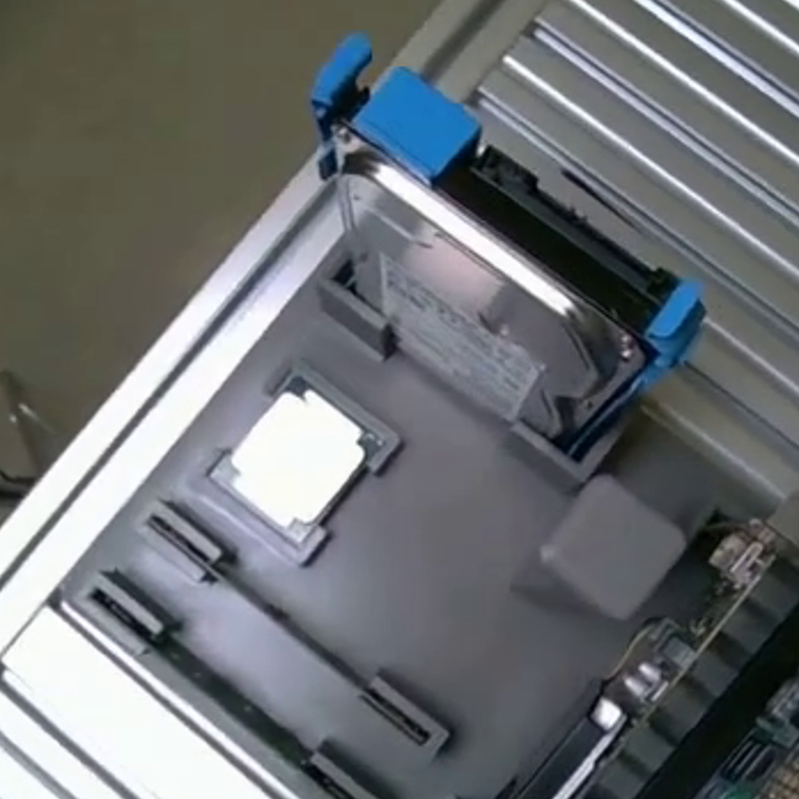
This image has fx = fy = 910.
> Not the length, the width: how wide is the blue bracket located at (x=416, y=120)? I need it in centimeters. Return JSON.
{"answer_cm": 2.1}
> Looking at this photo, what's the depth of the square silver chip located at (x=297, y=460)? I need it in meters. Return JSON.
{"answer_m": 0.357}
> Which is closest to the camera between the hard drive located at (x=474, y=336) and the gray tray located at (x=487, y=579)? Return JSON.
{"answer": "hard drive"}
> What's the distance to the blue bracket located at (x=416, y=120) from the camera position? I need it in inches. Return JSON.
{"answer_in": 8.8}
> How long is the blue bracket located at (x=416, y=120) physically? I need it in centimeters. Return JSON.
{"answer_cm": 2.9}
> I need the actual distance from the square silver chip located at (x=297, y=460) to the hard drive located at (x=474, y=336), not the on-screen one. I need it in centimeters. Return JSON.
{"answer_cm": 10.1}
